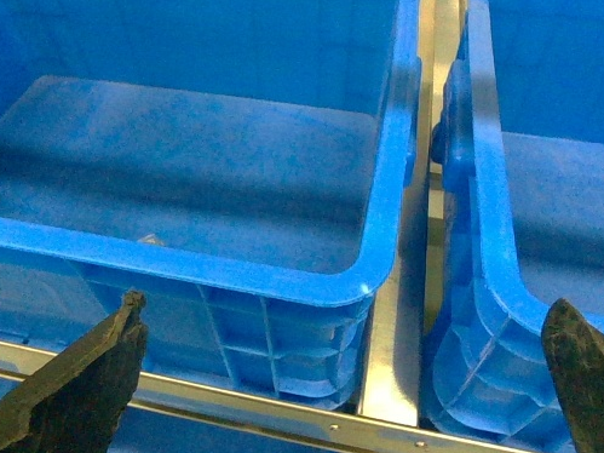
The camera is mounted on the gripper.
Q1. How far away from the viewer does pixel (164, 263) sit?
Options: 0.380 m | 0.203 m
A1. 0.203 m

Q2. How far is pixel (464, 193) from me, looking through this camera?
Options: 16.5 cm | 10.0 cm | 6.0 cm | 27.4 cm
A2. 27.4 cm

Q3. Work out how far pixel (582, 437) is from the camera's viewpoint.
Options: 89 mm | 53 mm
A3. 89 mm

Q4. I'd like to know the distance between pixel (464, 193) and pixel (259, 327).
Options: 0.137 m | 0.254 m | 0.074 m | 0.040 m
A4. 0.137 m

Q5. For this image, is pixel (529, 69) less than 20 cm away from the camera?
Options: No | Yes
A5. No

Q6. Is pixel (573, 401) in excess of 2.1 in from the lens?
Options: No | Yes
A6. Yes

